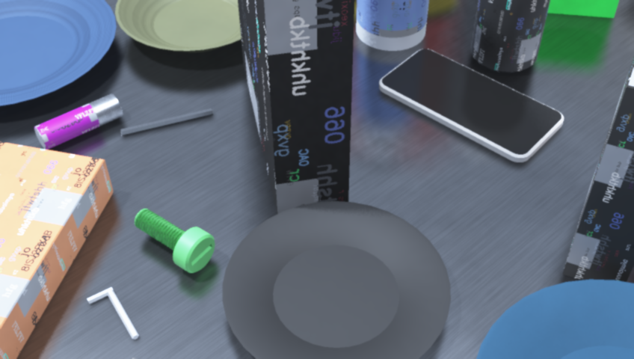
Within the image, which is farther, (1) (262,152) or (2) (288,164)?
(1) (262,152)

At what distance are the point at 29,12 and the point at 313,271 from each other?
432mm

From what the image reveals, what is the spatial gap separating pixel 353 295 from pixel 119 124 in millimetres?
267

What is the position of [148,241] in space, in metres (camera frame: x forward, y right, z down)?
(0.592, -0.125, 0.046)

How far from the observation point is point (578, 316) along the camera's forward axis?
1.730 feet

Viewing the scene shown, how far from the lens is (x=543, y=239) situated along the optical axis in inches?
23.22

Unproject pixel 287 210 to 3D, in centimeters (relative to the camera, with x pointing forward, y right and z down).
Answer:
(59.3, -2.2, 2.3)

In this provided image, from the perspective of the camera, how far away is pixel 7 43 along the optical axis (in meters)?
0.760

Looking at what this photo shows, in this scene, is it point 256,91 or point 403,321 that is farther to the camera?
point 256,91

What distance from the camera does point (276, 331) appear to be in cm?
52.5

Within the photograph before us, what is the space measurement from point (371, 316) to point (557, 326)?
0.400 feet

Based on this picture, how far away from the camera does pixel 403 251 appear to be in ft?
1.867

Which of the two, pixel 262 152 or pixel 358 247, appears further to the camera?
pixel 262 152

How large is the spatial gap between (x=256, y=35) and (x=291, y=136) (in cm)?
7.6

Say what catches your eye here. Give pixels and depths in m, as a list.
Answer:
- battery [78, 121]: 0.660 m

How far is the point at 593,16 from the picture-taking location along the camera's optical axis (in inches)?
31.09

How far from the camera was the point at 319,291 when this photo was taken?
0.553 metres

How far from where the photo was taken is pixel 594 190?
1.654 feet
